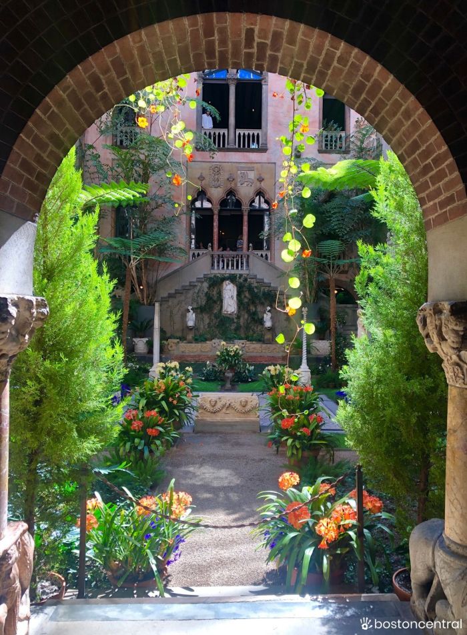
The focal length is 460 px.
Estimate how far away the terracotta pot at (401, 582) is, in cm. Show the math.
Edges: (400, 568), (403, 601)
Actual span ~ 21.9 cm
Apparent span = sqrt((403 - 400)**2 + (601 - 568)**2) = 33 px
Distance = focal length * actual span / apparent span = 460 * 21.9 / 33 = 305.3 cm
